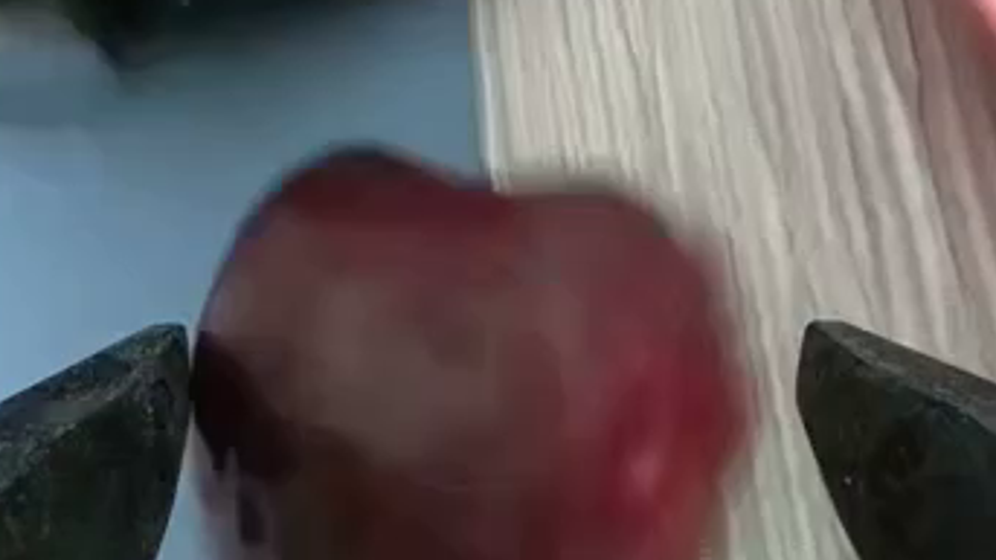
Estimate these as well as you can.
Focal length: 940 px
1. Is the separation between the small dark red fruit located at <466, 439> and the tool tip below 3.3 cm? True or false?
true
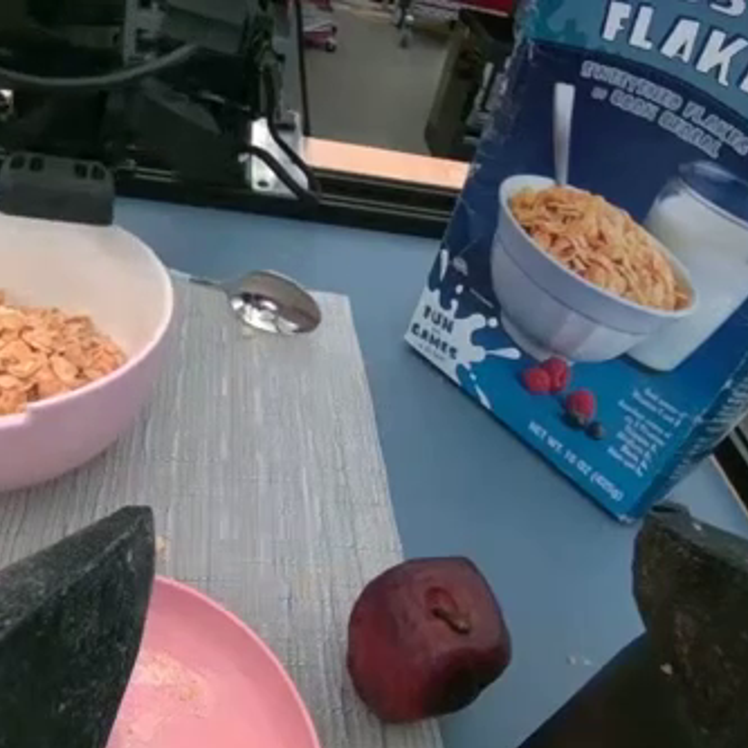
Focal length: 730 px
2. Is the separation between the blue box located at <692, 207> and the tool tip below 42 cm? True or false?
true
